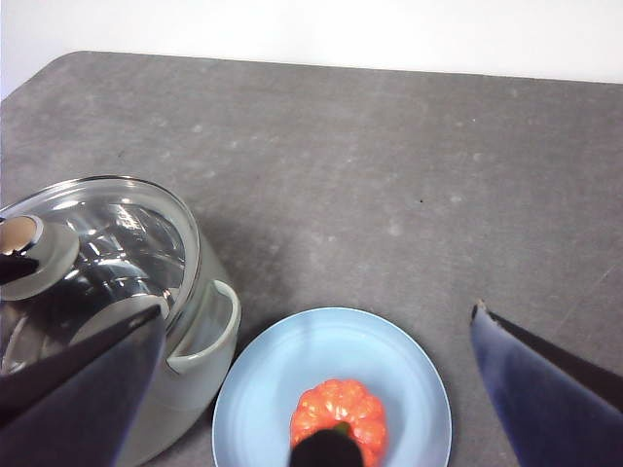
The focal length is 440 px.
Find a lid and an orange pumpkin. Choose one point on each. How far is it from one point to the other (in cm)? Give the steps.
Lid: pixel (98, 248), depth ≈ 44.0 cm
Orange pumpkin: pixel (334, 403), depth ≈ 34.3 cm
Offset across the image ≈ 26.0 cm
Depth offset = 44.0 - 34.3 = 9.7 cm
Total distance = √(offset across the image² + depth offset²) = √(26.0² + 9.7²) = 27.8 cm
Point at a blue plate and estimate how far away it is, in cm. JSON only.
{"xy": [314, 345], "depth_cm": 43.2}
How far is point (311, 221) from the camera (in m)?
0.541
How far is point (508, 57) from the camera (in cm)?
66.3
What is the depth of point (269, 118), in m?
0.687
